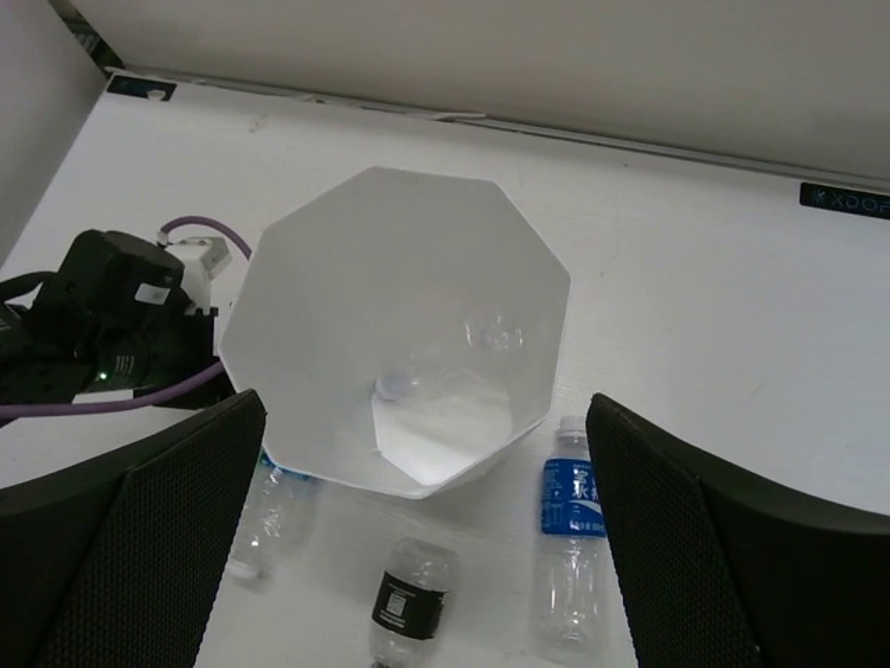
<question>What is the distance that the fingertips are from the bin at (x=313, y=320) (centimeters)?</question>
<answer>30.4</answer>
